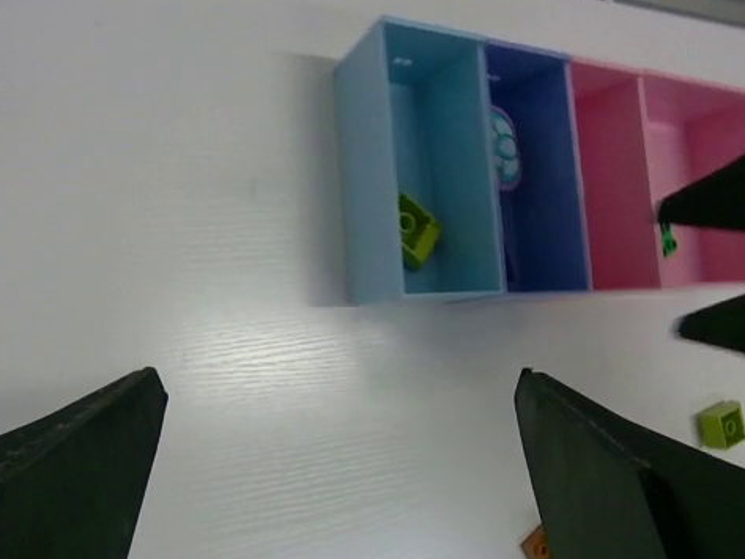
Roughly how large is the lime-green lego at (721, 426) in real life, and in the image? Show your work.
True span ≈ 3.9 cm
Edge pixels: (716, 405), (727, 448)
Span in pixels = √((727 − 716)² + (448 − 405)²) = 44 px
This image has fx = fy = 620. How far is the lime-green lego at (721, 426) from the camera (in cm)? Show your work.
Distance = focal length × true span / span in pixels = 620 × 3.9 / 44 = 55.0 cm
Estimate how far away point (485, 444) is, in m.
0.455
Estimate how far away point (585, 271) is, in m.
0.420
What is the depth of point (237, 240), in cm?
38.5
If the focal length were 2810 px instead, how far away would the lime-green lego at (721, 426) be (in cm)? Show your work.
Distance = focal length × true span / span in pixels = 2810 × 3.9 / 44 = 249.1 cm
